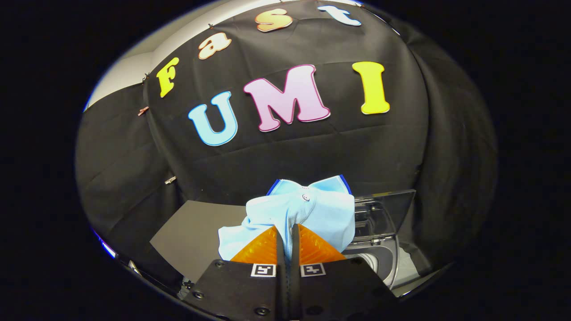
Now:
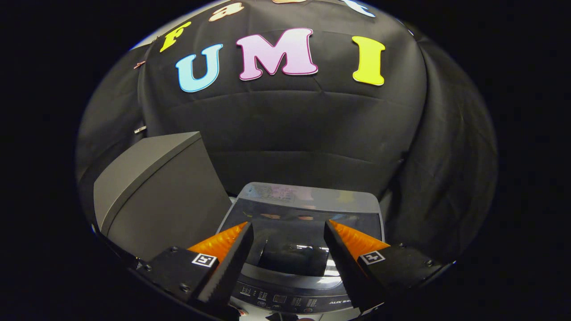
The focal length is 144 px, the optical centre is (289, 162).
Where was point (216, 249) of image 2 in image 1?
on the gripper
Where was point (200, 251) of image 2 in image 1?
on the gripper
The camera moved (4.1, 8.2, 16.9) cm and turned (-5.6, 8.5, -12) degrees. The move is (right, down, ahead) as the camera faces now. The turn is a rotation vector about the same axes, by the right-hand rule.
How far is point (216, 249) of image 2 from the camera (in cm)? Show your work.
Match in image 1: it moves with the camera, so can't triangulate
Estimated depth ≈ 7.7 cm
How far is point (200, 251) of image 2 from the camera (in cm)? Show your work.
Match in image 1: it moves with the camera, so can't triangulate
Estimated depth ≈ 6.8 cm
